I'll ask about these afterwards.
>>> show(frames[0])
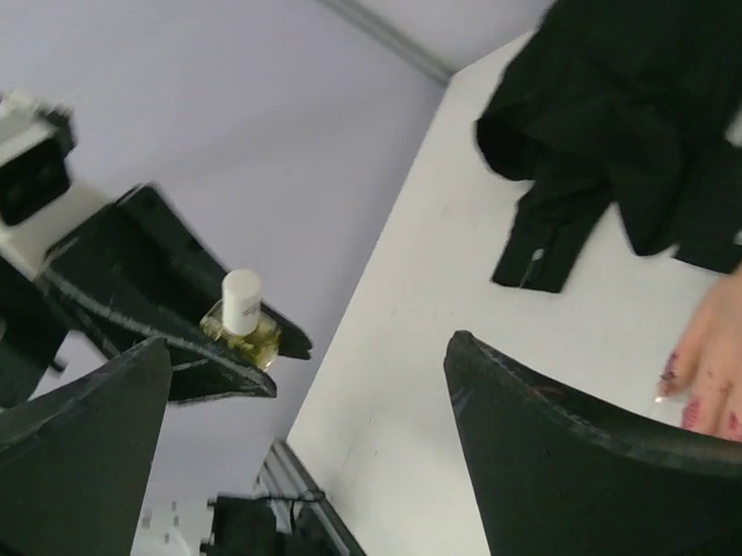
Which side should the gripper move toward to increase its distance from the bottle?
Right
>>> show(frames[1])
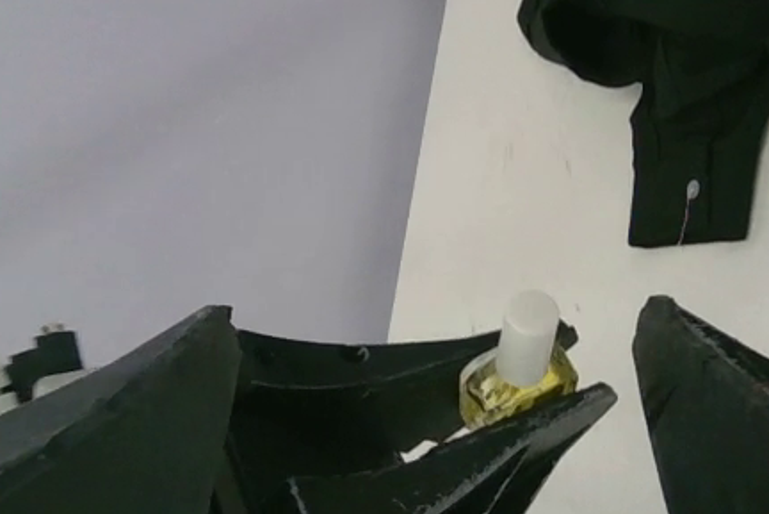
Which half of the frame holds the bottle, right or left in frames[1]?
Right
